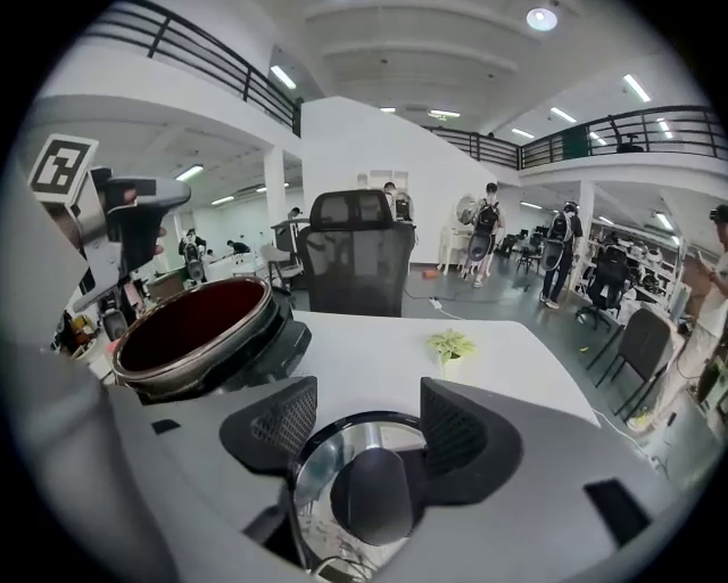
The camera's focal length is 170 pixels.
- Give me the range from the camera to the spot at (257, 265). I need it in m. A rough figure will do.
= 2.2
- Give the 3D distance separating the spot at (436, 293) and the spot at (263, 186). I need it in m. A rough figure will do.
= 6.2
- Please tell me the depth of the spot at (247, 169) as seen from the camera. I need it in m. A rough figure will do.
= 3.4
- Can you tell how far the spot at (436, 293) is from the camera? I need it in m. A rough figure will do.
= 2.5
